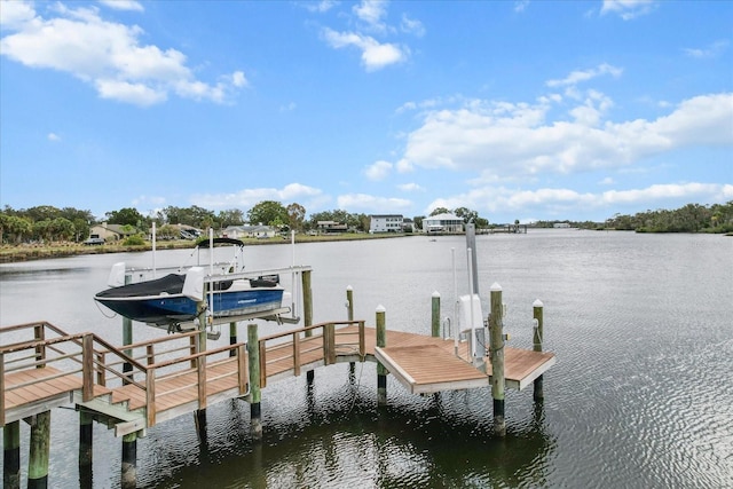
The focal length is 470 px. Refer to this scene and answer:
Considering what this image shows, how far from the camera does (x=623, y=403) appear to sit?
38.9ft

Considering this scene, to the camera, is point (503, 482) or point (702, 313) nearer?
point (503, 482)

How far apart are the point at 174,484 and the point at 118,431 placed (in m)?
1.67

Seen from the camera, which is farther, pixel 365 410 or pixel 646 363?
pixel 646 363

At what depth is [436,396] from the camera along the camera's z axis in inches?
484

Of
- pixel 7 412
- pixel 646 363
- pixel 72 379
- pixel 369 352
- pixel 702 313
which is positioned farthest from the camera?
pixel 702 313

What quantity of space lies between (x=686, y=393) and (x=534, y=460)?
627cm

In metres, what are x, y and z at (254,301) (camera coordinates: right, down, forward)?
(-3.20, 1.64, 13.54)

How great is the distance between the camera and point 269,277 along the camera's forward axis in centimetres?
1598

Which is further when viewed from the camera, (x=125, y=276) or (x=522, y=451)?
(x=125, y=276)

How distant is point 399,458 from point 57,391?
602cm

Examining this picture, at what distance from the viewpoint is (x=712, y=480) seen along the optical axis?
8.26 meters

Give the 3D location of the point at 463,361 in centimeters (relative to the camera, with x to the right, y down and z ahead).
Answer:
(219, 264, 1066)

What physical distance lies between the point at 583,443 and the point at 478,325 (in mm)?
3147

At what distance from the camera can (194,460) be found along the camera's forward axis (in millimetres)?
9242

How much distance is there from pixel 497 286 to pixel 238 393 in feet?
18.5

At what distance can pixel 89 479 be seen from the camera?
8.71m

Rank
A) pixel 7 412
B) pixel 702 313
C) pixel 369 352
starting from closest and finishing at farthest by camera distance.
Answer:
1. pixel 7 412
2. pixel 369 352
3. pixel 702 313

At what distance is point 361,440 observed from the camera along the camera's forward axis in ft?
32.9

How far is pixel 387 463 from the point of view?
9.04 m

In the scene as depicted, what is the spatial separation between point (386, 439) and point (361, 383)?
382 cm

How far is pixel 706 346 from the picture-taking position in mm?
17062

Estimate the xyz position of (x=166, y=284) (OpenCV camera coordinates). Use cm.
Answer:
(-507, 102, 1196)
